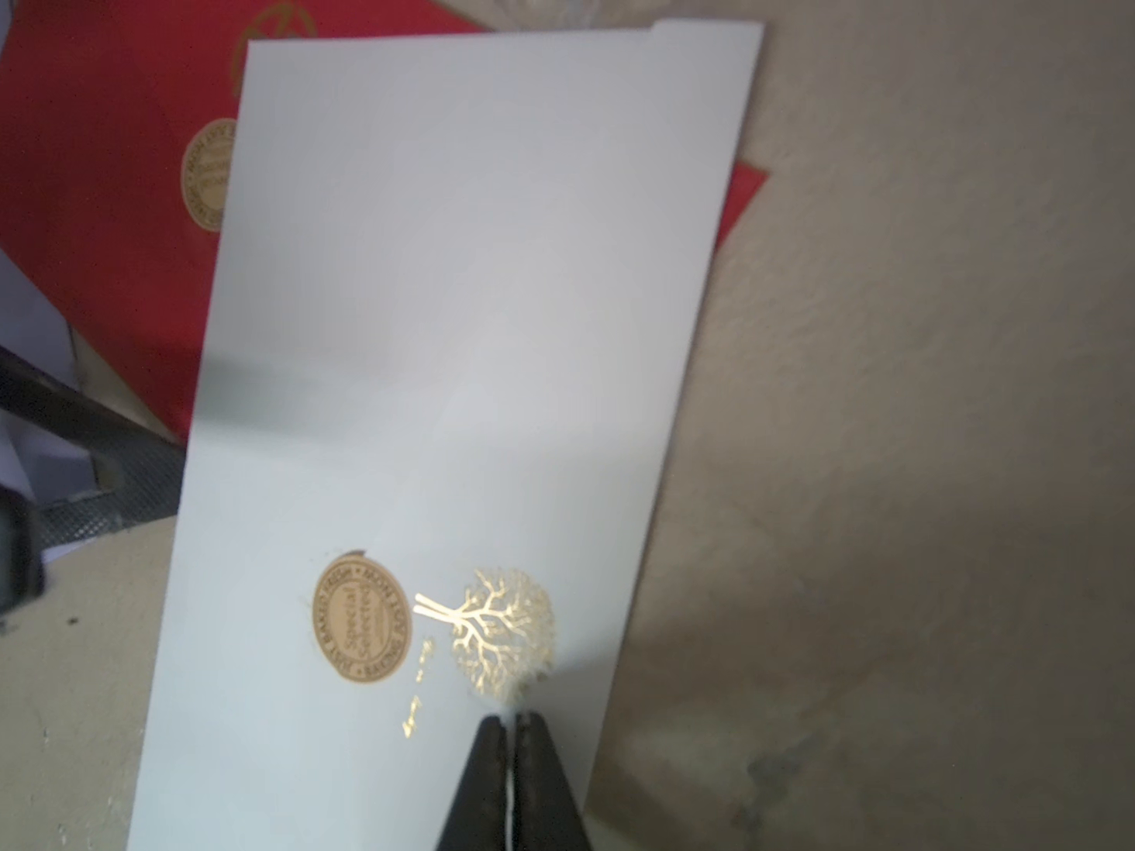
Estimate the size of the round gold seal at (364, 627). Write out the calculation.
Physical span ≈ 2.6 cm
Edge pixels: (332, 562), (389, 675)
Apparent span = √((389 − 332)² + (675 − 562)²) = 127 px
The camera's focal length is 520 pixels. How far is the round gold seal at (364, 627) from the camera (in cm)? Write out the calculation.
Depth = focal length × physical span / apparent span = 520 × 2.6 / 127 = 10.6 cm
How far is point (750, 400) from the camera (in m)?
0.086
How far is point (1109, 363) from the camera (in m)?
0.070
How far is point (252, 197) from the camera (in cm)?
12.4
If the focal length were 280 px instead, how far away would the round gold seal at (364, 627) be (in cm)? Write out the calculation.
Depth = focal length × physical span / apparent span = 280 × 2.6 / 127 = 5.7 cm
